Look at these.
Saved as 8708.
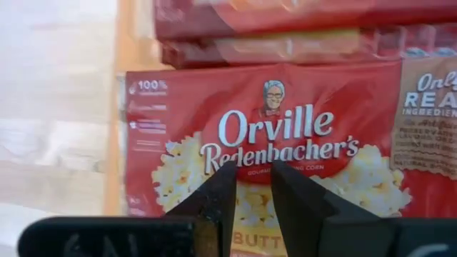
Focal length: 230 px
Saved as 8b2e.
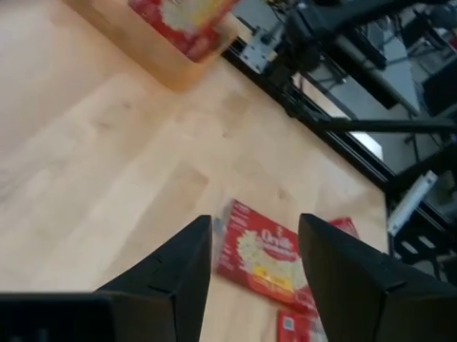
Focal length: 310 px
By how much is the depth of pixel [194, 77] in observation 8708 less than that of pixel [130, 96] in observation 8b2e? 0.304 m.
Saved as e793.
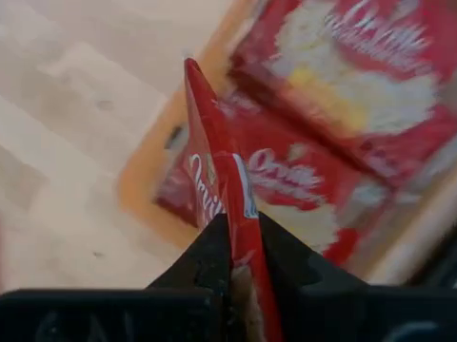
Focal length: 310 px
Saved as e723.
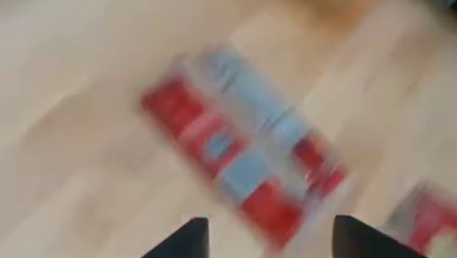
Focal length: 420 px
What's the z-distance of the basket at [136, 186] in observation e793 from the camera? Approx. 0.239 m.
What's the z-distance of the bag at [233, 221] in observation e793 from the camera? Approx. 0.090 m.
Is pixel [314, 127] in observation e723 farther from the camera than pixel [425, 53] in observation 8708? Yes.
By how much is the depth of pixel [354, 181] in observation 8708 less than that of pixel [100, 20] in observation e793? 0.190 m.
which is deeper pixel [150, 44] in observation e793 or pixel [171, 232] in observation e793 Pixel [150, 44] in observation e793.
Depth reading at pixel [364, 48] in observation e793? Approx. 0.211 m.
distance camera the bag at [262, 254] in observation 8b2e Approx. 0.393 m.
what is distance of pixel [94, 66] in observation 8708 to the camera Approx. 0.216 m.
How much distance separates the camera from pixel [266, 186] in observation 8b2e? Approx. 0.483 m.
